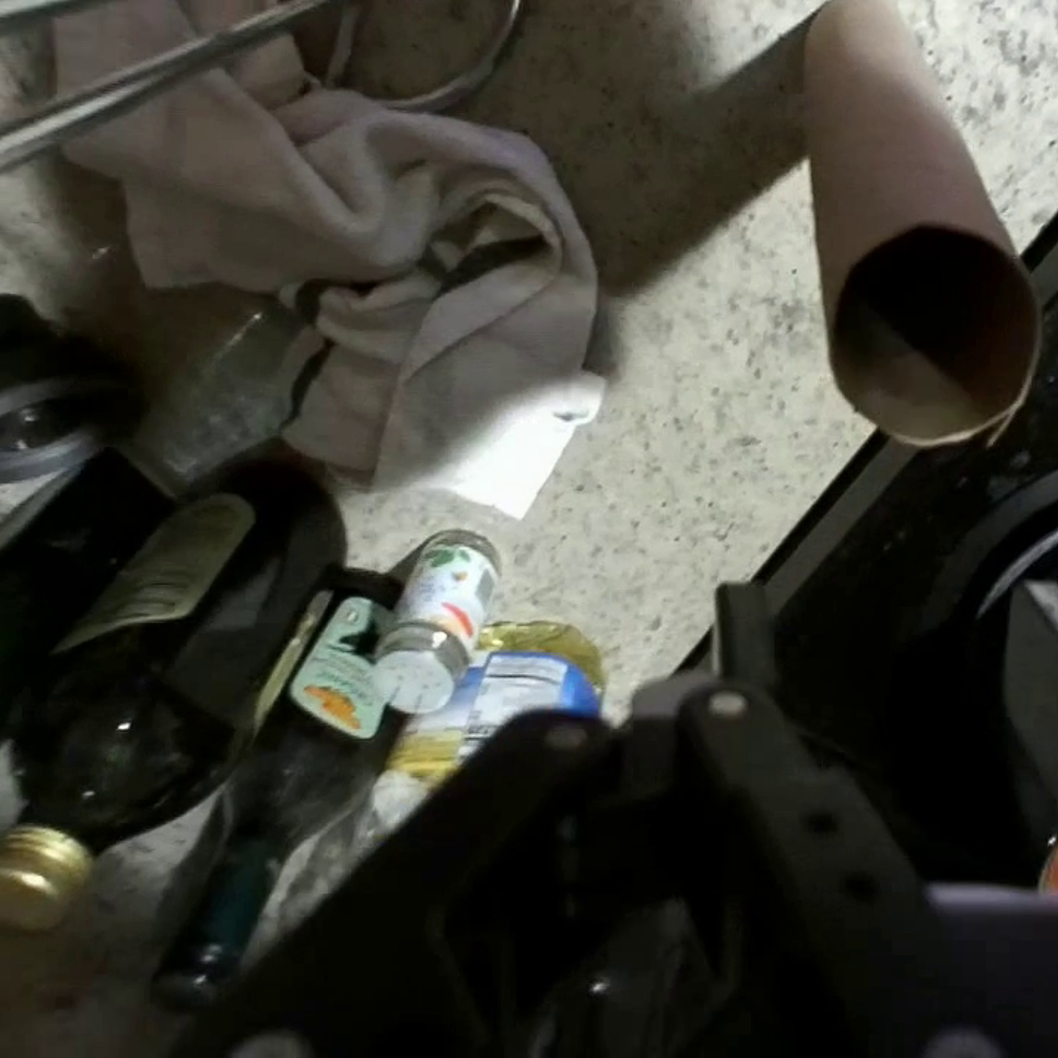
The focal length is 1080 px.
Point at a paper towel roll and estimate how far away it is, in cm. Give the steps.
Location: (932, 303)
Edge pixels: (815, 230), (993, 210)
Size in the image = √((993 − 815)² + (230 − 210)²) = 179 px
Actual size ≈ 3.9 cm
Distance from the camera = focal length × actual size / size in the image = 1080 × 3.9 / 179 = 23.5 cm
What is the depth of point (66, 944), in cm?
45.4
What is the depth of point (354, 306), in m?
0.463
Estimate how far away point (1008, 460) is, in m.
0.499
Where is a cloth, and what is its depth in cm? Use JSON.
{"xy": [357, 207], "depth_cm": 43.2}
